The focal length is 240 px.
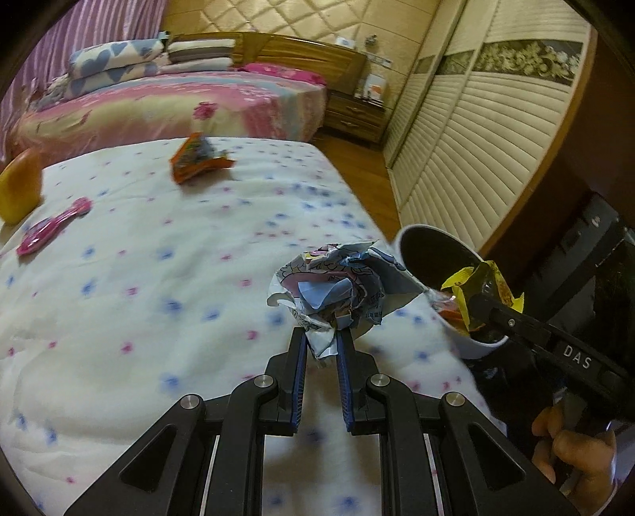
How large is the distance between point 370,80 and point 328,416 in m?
2.642

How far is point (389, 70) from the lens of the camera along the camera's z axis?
177.9cm

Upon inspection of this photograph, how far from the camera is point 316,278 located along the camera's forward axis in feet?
0.366

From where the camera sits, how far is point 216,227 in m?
0.197

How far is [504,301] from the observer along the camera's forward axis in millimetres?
152

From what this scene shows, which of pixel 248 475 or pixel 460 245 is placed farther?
pixel 460 245

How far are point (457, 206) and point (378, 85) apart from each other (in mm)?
1912

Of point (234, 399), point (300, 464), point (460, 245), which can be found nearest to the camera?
point (234, 399)

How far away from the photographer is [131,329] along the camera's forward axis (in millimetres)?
119

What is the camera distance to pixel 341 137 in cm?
210.7

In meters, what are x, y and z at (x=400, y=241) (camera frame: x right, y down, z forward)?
(0.099, -0.039, 0.294)

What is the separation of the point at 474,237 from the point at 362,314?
2.323ft

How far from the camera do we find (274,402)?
7.3 cm

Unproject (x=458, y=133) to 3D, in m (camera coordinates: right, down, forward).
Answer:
(0.604, -0.613, 0.830)

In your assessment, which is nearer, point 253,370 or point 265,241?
point 253,370

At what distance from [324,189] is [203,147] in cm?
15.0

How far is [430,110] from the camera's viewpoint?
1240 millimetres

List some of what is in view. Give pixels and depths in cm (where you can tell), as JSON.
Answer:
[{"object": "pink comb", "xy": [52, 232]}, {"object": "nightstand", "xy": [355, 115], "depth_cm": 192.6}, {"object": "yellow-orange plush fruit", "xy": [20, 191]}, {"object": "orange snack wrapper", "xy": [197, 161], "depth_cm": 22.0}, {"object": "dotted white bedspread", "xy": [139, 278], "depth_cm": 14.3}, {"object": "crumpled blue-and-white wrapper", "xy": [333, 286], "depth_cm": 10.8}]
